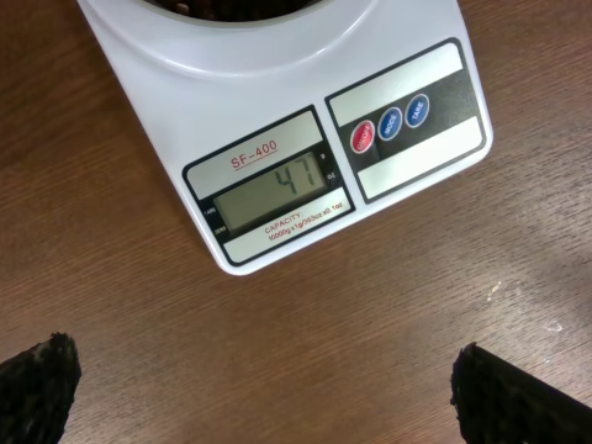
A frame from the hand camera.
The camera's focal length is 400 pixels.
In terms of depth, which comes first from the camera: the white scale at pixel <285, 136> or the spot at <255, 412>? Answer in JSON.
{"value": "white scale at pixel <285, 136>"}
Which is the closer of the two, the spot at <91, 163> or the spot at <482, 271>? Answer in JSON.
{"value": "spot at <91, 163>"}
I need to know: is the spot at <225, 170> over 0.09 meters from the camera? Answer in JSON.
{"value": true}
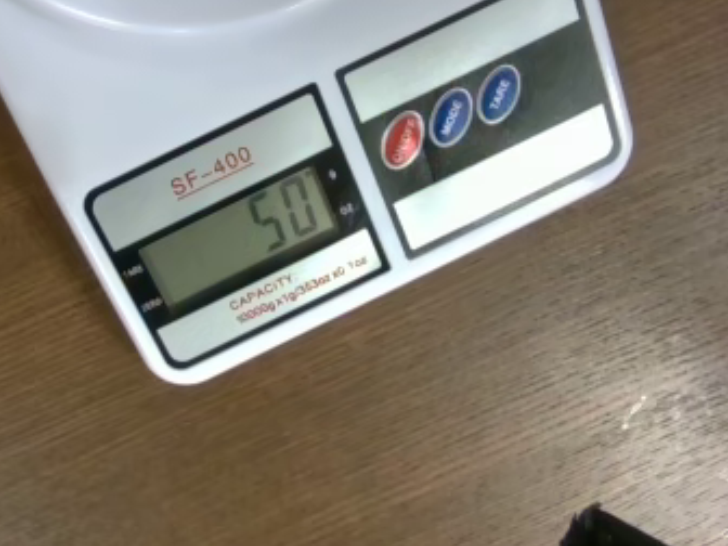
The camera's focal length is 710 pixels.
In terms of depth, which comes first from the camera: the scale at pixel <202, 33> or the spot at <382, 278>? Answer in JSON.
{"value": "scale at pixel <202, 33>"}
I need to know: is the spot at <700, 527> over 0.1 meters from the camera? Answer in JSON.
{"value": true}
